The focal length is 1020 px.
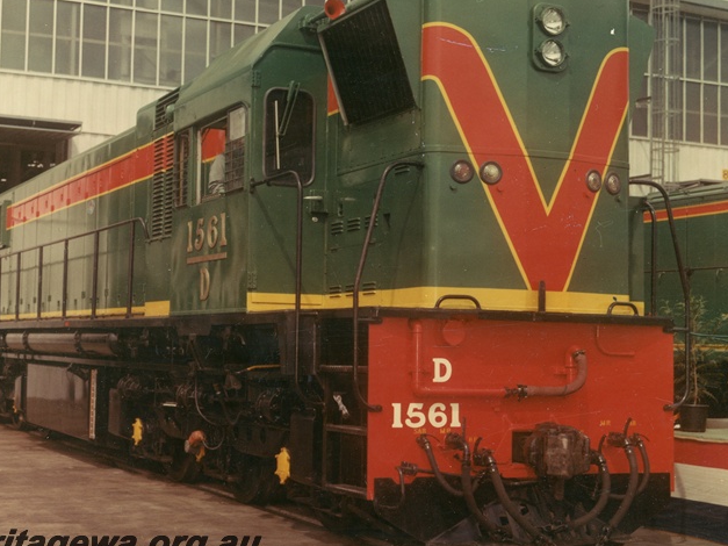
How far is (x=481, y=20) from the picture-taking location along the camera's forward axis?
6512mm

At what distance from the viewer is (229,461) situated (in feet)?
27.8

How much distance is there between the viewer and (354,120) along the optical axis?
710cm

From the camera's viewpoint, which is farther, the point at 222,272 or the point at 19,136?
the point at 19,136

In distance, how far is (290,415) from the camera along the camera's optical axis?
23.5 feet

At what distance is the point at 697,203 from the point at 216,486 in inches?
273

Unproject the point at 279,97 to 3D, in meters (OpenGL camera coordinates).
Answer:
(-0.61, 1.27, -7.31)

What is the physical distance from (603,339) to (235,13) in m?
17.1

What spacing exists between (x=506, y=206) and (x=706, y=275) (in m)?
6.62

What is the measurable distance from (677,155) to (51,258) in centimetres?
1481

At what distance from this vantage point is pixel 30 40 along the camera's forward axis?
62.4 feet

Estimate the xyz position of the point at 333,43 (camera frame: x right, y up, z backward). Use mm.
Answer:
(-210, 1594, -7042)

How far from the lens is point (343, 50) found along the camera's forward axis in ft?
22.9

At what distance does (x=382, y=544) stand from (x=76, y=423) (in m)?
6.26

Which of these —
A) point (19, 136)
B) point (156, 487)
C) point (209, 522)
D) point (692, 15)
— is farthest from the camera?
point (692, 15)

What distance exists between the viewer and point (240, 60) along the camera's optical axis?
25.6 ft

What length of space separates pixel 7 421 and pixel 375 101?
1058cm

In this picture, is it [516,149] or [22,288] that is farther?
[22,288]

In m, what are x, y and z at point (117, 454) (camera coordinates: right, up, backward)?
(-2.85, -2.11, -11.76)

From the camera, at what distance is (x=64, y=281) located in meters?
11.7

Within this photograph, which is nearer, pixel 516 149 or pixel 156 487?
pixel 516 149

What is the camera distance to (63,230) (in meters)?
13.2

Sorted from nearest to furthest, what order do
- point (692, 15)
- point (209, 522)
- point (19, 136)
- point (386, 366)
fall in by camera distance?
point (386, 366), point (209, 522), point (19, 136), point (692, 15)
